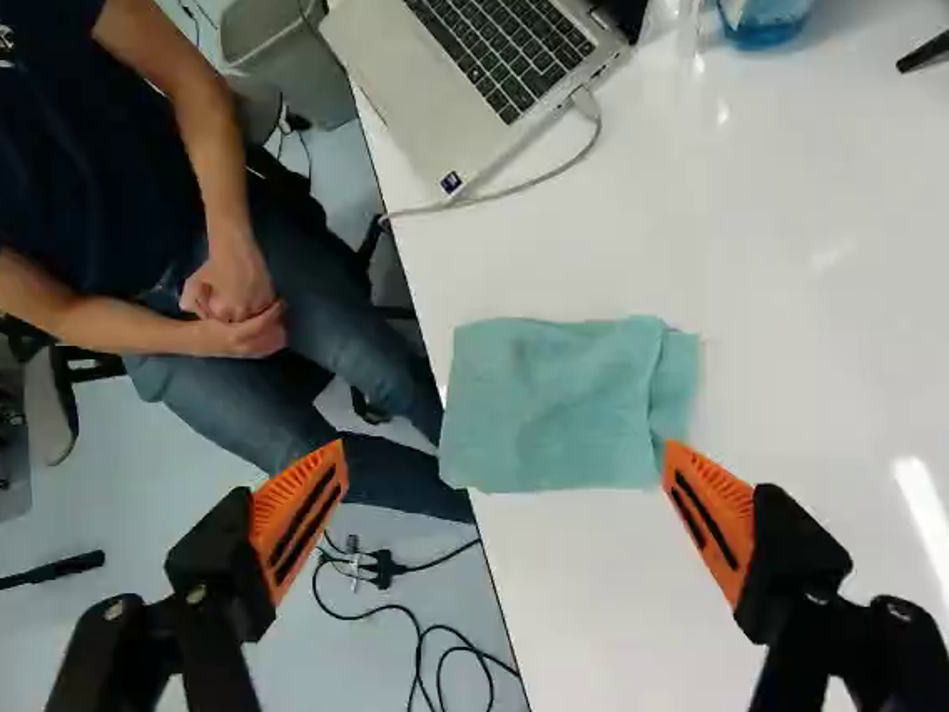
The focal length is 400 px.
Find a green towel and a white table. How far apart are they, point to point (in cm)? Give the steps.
Green towel: pixel (558, 410), depth: about 29.6 cm
White table: pixel (851, 279), depth: about 28.6 cm
Gap in the image plane: about 23.3 cm
Depth gap = 29.6 - 28.6 = 1.0 cm
Straight-line distance = sqrt(gap in the image plane^2 + depth gap^2) = sqrt(23.3^2 + 1.0^2) = 23.3 cm
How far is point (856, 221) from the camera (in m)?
0.29
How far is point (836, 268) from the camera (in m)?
0.29
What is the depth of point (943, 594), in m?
0.25
